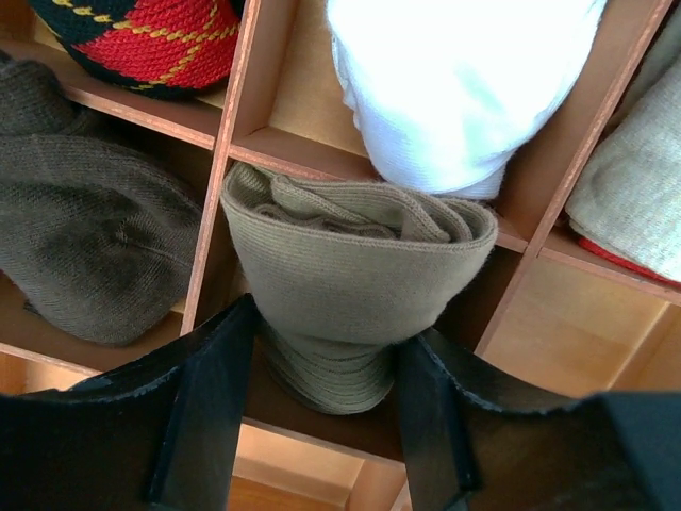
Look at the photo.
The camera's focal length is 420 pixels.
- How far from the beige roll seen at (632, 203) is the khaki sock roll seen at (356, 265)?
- ~7.7 centimeters
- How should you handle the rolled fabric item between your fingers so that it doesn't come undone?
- Squeeze it gently from both sides and lift it straight up so the roll stays together.
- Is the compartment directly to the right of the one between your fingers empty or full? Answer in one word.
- Empty
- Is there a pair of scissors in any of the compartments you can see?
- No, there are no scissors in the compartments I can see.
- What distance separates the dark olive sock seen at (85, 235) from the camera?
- ~12.8 centimeters
